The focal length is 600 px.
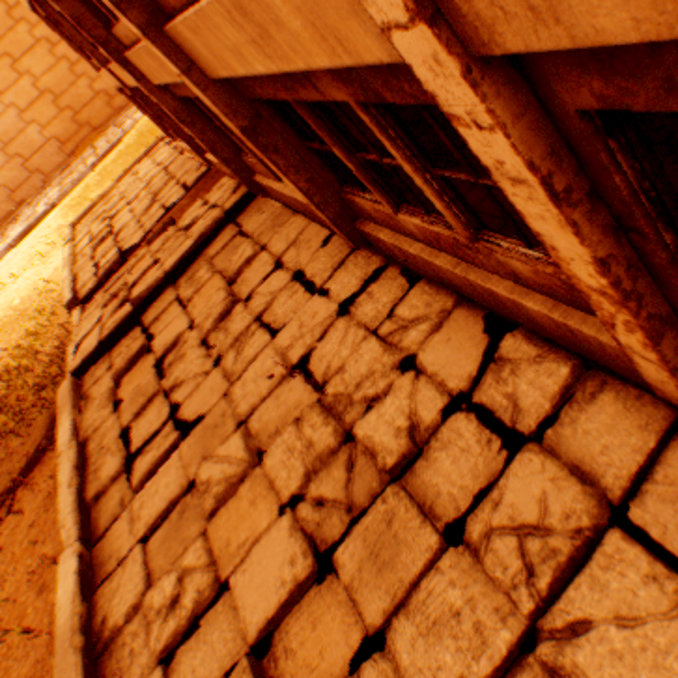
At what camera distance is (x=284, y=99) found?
5.33 meters

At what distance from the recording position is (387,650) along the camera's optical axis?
4.34 m

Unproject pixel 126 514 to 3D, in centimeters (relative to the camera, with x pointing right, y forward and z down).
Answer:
(-249, 795, 202)

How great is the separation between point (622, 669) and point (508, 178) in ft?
8.54

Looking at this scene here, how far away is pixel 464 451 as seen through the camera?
481 centimetres

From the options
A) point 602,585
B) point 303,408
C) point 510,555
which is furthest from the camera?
point 303,408

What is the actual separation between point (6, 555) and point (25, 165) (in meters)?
32.3

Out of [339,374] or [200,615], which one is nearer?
[200,615]

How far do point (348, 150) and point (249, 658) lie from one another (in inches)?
166

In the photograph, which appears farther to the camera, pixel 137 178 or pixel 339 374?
pixel 137 178

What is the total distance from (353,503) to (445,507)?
959 millimetres

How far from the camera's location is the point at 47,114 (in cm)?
3604

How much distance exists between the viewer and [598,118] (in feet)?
7.16

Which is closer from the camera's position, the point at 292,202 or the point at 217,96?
the point at 217,96

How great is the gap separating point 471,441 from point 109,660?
4182 mm

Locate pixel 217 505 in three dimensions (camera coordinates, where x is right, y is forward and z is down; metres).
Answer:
(-1.19, 6.63, 1.63)

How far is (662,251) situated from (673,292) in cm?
35

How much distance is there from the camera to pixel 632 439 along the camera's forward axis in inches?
152

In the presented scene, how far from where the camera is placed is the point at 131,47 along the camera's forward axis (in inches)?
385

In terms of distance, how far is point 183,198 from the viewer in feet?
54.2

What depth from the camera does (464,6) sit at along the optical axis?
1883 mm

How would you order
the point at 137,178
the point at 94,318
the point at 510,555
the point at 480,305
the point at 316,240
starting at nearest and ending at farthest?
1. the point at 510,555
2. the point at 480,305
3. the point at 316,240
4. the point at 94,318
5. the point at 137,178

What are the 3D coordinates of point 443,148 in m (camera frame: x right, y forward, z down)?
(1.32, 7.13, -2.40)
